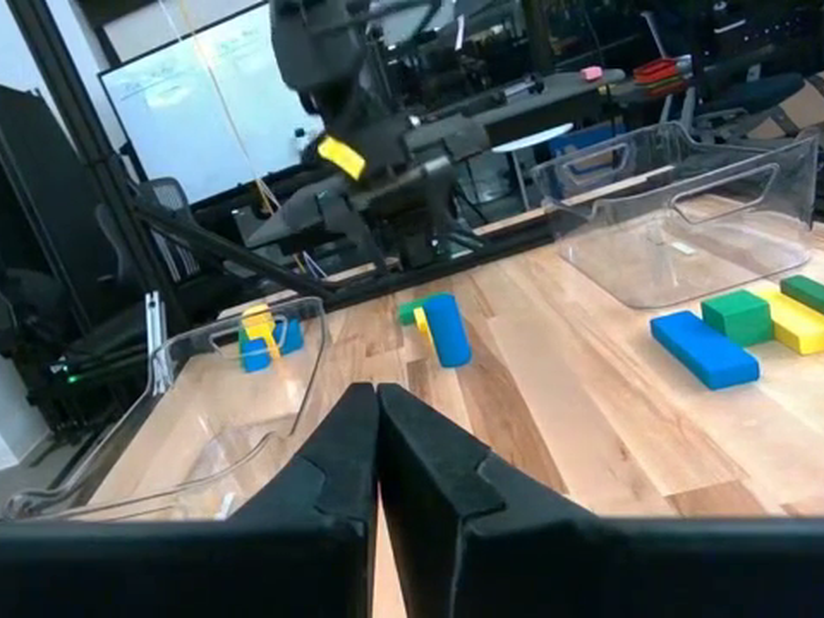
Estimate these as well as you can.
If the yellow block at (807,332) were pushed directly toward the centre of the photo, which way would it move in the image, right or left?
left
To shove the green block at (735,311) toward the middle of the image, which side of it do you press on, right or left?
right
